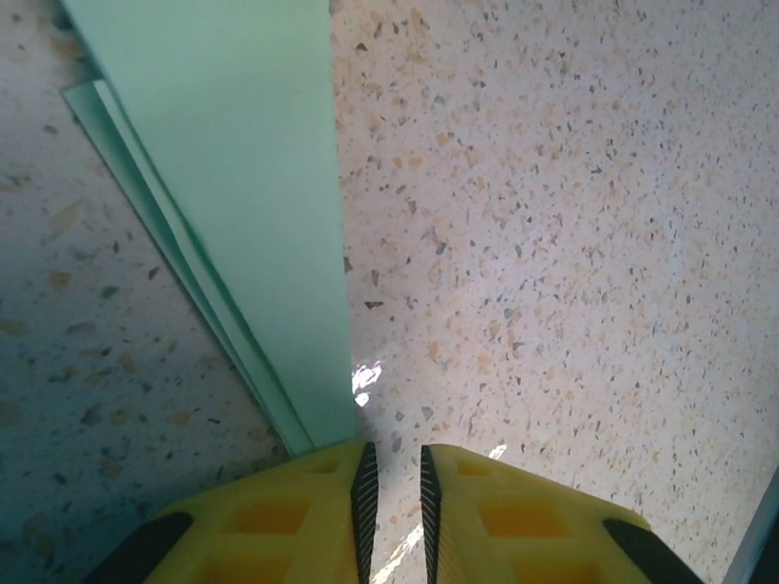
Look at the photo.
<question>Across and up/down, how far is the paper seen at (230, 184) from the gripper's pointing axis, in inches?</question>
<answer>1.0 to the left, 2.1 up</answer>
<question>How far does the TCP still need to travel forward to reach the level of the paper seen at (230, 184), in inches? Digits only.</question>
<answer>0.2</answer>
